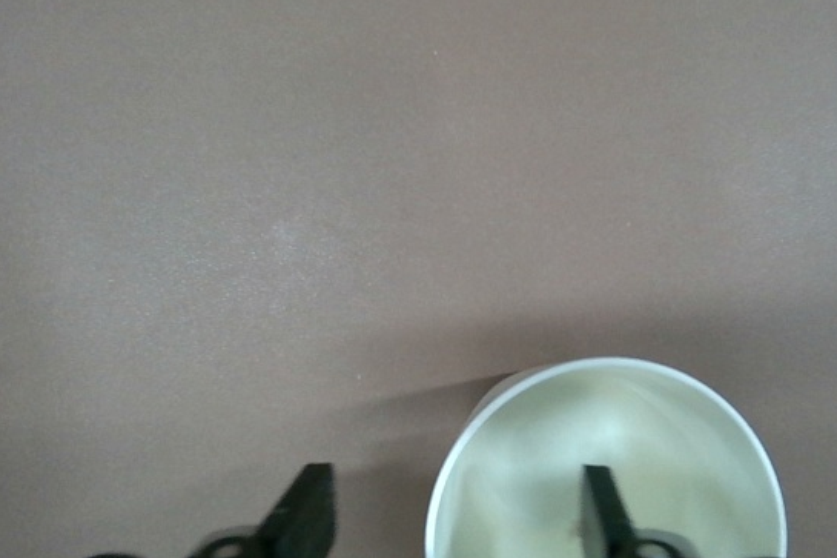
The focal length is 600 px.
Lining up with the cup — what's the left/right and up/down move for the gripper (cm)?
right: 6.7 cm and up: 0.8 cm
